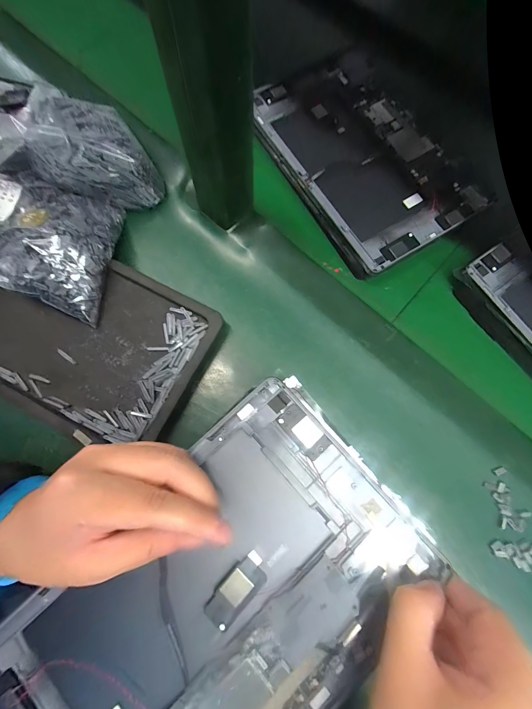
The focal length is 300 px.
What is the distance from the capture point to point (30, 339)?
27.2cm

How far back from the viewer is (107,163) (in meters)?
0.275

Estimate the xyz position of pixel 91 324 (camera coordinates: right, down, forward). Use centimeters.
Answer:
(-16.3, -2.8, 27.5)

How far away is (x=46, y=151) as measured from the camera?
25.7cm

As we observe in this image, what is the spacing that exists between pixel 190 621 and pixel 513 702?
162 millimetres

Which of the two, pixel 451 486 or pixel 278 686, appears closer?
pixel 278 686

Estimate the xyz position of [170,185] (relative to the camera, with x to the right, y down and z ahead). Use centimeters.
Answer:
(-10.3, -18.2, 31.9)

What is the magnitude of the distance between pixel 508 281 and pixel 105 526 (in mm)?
380

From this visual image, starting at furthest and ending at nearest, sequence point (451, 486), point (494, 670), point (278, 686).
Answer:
1. point (451, 486)
2. point (278, 686)
3. point (494, 670)

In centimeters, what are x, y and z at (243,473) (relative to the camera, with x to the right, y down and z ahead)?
(-1.6, 8.2, 20.2)

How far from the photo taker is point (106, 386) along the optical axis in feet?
0.881

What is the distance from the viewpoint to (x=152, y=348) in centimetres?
27.7

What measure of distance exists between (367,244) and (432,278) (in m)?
0.083

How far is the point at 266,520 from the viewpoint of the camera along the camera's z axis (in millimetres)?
197

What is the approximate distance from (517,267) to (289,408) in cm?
27.8

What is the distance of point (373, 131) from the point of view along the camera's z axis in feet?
1.091

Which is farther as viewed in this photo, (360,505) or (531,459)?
(531,459)

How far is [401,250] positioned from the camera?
0.975ft

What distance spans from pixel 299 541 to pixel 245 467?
5.8cm

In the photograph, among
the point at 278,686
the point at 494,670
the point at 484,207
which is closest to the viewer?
the point at 494,670

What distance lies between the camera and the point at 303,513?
19.6 centimetres

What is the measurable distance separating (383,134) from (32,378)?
1.453 feet

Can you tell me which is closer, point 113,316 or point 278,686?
point 278,686
